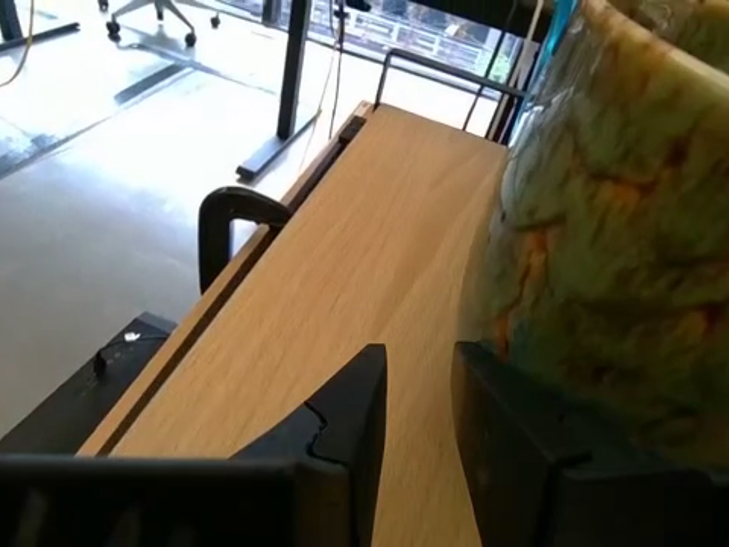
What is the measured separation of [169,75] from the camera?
2312 millimetres

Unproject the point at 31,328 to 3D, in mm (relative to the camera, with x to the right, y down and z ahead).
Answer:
(-820, 137, 1219)

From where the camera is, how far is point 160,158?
72.30 inches

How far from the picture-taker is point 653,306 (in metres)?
0.068

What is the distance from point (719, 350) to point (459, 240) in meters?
0.159

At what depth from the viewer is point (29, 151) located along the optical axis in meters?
1.702

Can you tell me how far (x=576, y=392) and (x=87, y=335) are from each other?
1.375 meters

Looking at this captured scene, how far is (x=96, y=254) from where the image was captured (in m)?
1.436

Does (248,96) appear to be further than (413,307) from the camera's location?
Yes

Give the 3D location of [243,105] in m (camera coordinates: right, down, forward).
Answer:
(-0.552, -0.769, 2.268)

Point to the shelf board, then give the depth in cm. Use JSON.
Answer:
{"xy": [388, 228], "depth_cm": 21.8}

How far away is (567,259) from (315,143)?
2.144 meters

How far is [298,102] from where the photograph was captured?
2.127 metres

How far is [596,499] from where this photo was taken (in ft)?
0.159

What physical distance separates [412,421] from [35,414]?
65.5 centimetres

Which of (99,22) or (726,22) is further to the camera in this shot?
(99,22)

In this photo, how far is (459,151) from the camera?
0.932ft

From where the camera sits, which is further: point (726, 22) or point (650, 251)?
point (726, 22)
